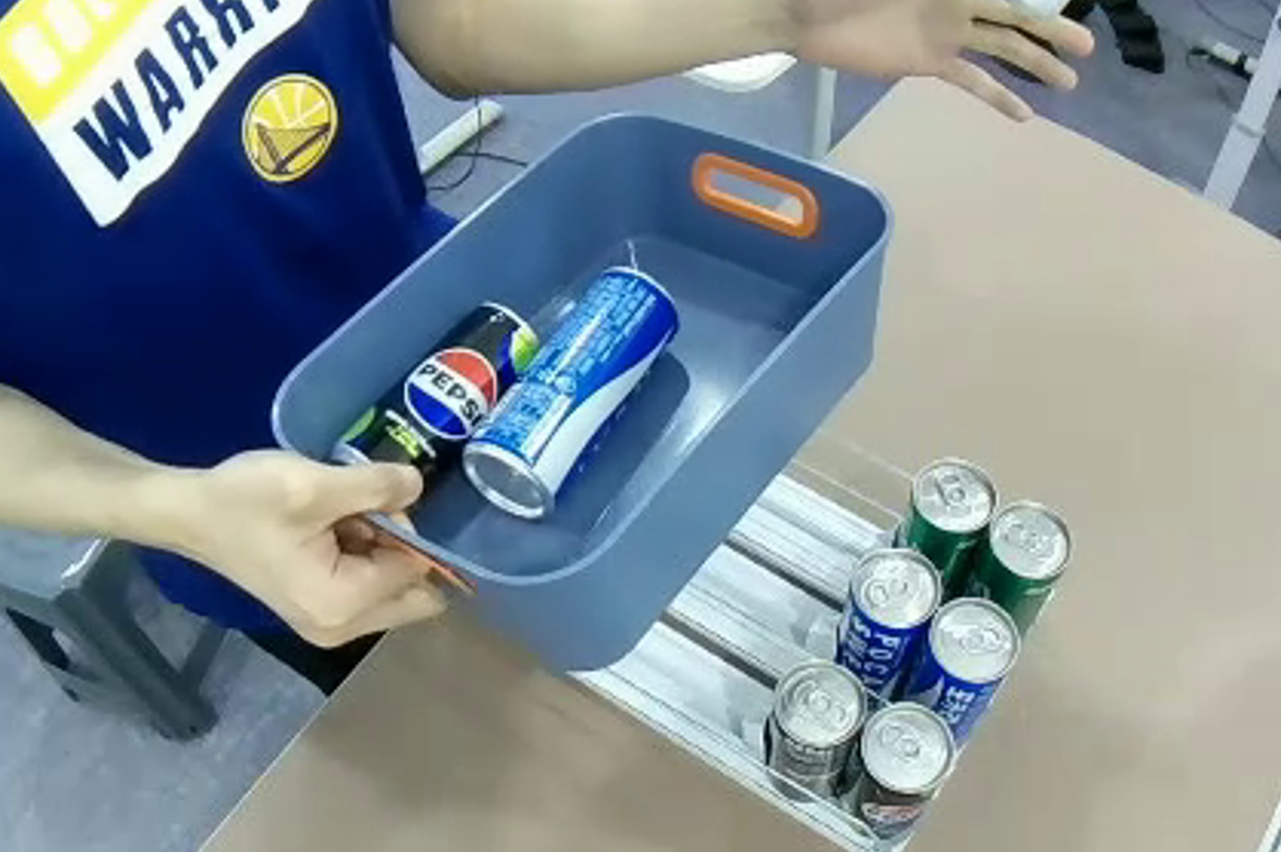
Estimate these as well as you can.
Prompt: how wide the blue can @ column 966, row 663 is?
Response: Just about 4.7 centimetres.

